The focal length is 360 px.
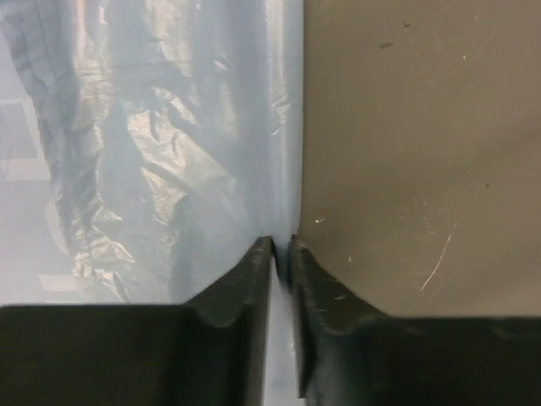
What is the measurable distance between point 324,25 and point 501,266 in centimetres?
11.2

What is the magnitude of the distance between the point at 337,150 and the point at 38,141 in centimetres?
13.3

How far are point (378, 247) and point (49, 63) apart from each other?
15.2 centimetres

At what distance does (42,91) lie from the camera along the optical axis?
0.149 m

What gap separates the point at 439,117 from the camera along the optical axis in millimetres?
122

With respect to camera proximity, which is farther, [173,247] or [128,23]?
[173,247]

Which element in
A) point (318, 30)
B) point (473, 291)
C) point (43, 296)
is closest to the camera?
point (318, 30)

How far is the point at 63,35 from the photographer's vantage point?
0.137m

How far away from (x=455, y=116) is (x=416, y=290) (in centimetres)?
7.1

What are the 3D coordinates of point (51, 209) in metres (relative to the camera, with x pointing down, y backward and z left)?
(0.003, -0.173, 0.107)

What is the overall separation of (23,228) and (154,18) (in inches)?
5.05

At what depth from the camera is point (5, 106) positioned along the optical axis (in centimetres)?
15.9

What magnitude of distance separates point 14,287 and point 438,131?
23.0 centimetres

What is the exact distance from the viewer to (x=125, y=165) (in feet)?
0.495

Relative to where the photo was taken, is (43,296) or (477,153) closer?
(477,153)

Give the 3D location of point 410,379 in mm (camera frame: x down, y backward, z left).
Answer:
(15, -30, -12)

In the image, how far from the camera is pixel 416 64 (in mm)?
118

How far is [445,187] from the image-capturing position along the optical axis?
130 mm

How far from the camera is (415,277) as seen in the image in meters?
0.145

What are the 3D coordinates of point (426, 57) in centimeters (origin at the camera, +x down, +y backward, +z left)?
(-4.8, -11.7, -5.2)

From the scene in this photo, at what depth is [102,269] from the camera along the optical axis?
176 mm

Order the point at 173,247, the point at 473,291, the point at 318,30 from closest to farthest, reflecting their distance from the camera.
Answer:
the point at 318,30 → the point at 473,291 → the point at 173,247

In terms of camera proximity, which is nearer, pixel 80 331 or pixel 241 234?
pixel 80 331
